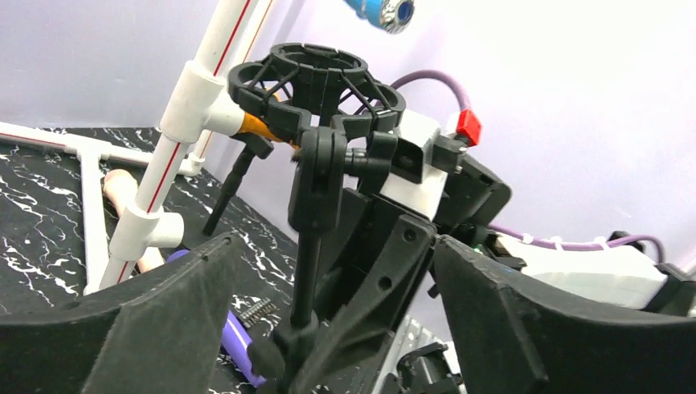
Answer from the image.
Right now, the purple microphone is 15 inches from the gripper tips.
